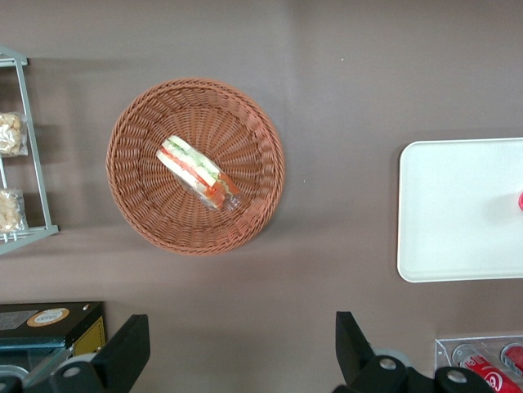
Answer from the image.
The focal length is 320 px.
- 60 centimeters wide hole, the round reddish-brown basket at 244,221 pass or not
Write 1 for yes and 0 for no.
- 1
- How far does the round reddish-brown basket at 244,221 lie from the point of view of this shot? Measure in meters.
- About 0.564 meters
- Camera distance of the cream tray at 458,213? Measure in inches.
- About 23.2 inches
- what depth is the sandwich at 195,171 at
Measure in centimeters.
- About 47.4 centimeters
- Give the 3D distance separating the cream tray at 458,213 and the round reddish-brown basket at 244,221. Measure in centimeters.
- About 39.8 centimeters
